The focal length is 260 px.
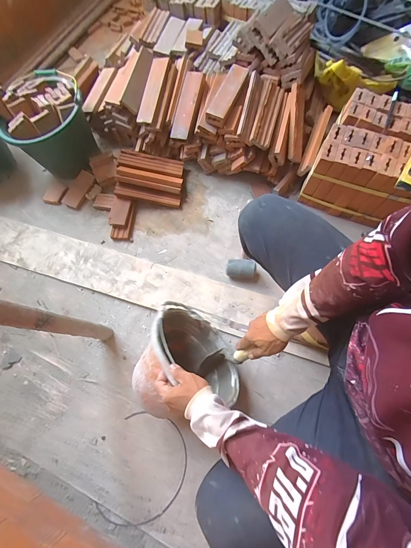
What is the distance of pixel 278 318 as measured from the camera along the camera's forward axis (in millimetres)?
487

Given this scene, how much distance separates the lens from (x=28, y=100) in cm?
83.6

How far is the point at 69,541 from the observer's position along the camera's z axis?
56.3 centimetres

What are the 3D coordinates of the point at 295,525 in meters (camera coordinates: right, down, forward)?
(0.101, 0.283, 0.290)

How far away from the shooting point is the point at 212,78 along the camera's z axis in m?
0.891

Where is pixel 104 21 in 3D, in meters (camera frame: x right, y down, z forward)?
(-0.511, -1.274, 1.301)

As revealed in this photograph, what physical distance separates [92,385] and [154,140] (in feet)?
2.739

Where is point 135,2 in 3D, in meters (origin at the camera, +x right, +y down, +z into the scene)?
(-0.360, -1.397, 1.323)

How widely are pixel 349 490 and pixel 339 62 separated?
109.3 centimetres

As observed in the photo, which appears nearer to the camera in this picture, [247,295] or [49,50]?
[247,295]

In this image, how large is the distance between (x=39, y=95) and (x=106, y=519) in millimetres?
1250

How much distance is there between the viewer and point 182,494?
2.089 feet

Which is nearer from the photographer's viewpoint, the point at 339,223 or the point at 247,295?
the point at 247,295

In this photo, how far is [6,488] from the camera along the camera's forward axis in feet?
2.025

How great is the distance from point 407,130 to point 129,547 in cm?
129.7

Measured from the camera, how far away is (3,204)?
0.985 metres

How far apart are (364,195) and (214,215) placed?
472mm

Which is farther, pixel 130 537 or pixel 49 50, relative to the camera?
pixel 49 50

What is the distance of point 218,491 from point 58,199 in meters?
1.022

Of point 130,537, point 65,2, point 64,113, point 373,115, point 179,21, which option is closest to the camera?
point 130,537

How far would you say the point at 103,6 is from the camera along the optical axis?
50.61 inches

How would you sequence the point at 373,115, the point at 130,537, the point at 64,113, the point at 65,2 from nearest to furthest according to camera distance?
1. the point at 130,537
2. the point at 373,115
3. the point at 64,113
4. the point at 65,2

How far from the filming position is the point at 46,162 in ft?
3.054
